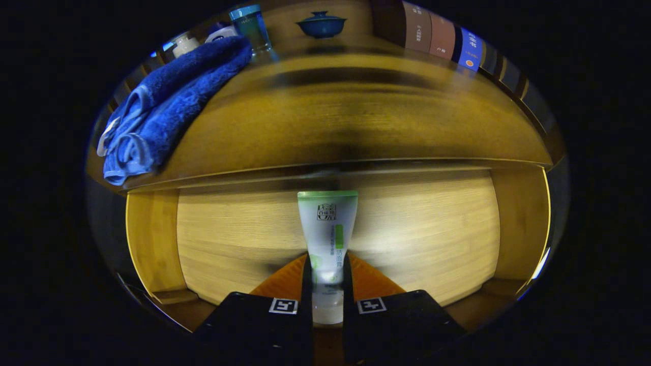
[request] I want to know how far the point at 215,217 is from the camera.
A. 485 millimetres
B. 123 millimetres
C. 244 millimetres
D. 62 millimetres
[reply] B
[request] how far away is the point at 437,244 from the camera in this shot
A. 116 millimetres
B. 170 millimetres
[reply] A
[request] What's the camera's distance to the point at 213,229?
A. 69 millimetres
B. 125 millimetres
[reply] B
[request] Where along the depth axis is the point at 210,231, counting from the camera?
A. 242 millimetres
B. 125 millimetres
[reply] B
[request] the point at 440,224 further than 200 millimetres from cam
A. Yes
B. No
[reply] B
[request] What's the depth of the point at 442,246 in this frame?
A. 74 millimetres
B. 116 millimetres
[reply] B
